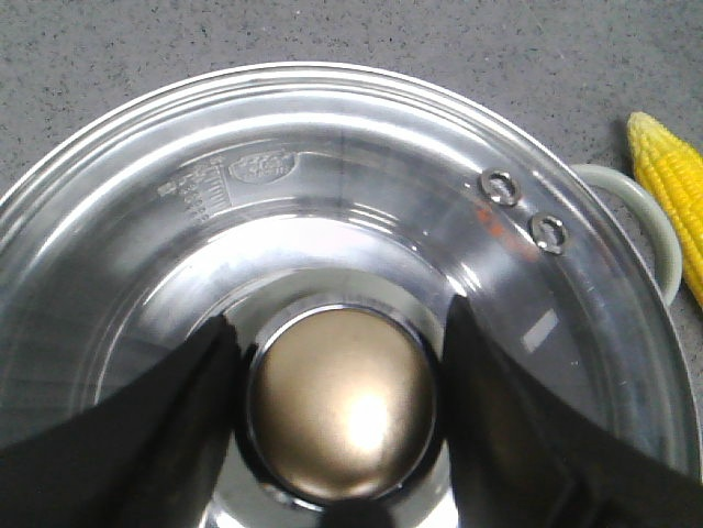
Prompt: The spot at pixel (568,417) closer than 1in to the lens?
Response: No

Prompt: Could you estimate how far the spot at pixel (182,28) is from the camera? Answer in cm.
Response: 36.3

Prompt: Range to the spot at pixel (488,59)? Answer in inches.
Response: 15.1

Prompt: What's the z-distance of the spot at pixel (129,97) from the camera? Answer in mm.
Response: 343

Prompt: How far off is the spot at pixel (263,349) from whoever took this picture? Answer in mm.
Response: 110

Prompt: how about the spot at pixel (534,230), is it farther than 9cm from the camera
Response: Yes

